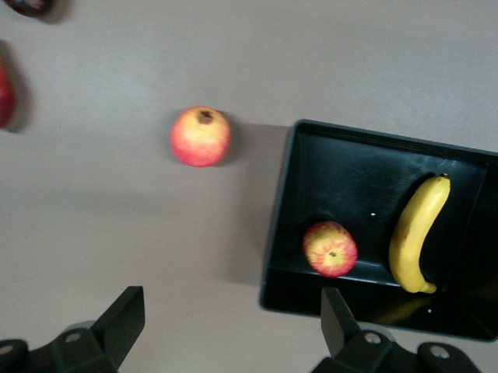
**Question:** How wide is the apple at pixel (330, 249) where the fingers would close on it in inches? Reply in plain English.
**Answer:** The width of the apple at pixel (330, 249) is 2.7 inches.

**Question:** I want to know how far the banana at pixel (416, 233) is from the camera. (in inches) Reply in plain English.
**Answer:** In this image, the depth of the banana at pixel (416, 233) is roughly 16.8 inches.

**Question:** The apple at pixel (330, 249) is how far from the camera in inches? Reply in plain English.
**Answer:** The range from the camera to the apple at pixel (330, 249) is 15.9 inches.

